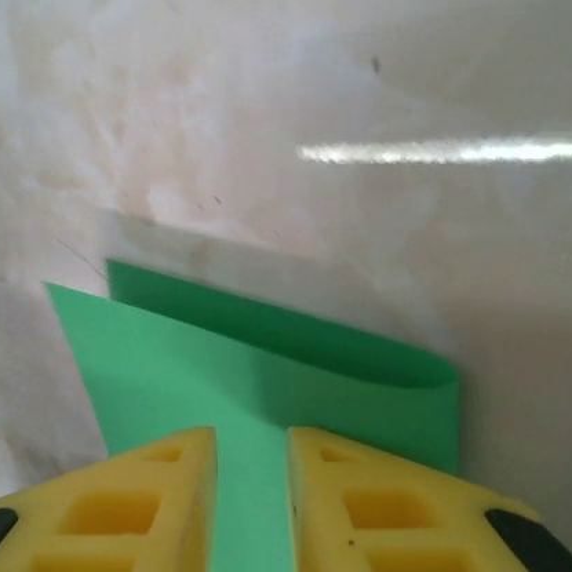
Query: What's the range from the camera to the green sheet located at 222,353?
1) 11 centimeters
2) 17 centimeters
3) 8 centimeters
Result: 1
